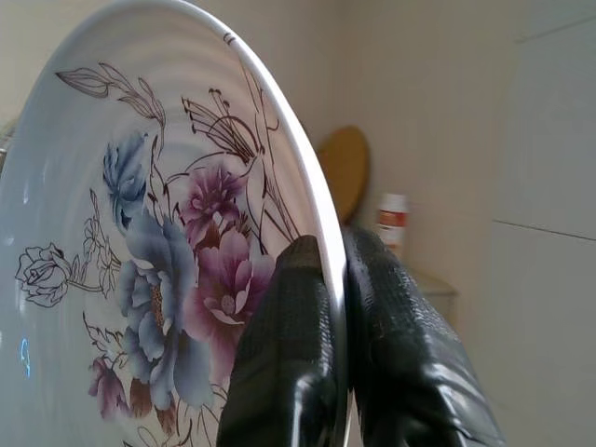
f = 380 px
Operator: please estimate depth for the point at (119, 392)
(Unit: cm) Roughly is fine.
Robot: The depth is 15 centimeters.
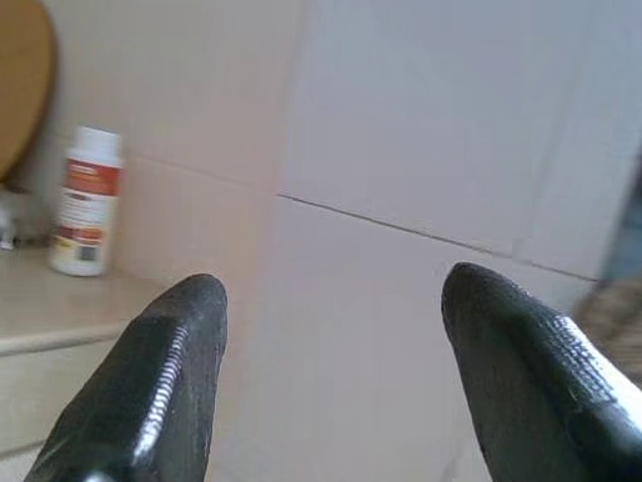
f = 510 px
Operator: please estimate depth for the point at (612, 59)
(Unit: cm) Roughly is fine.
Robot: The depth is 29 centimeters.
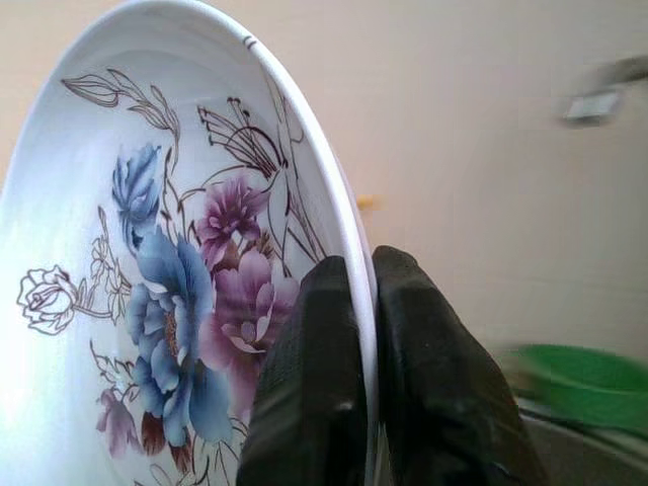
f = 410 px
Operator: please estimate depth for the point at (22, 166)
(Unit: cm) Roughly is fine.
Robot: The depth is 18 centimeters.
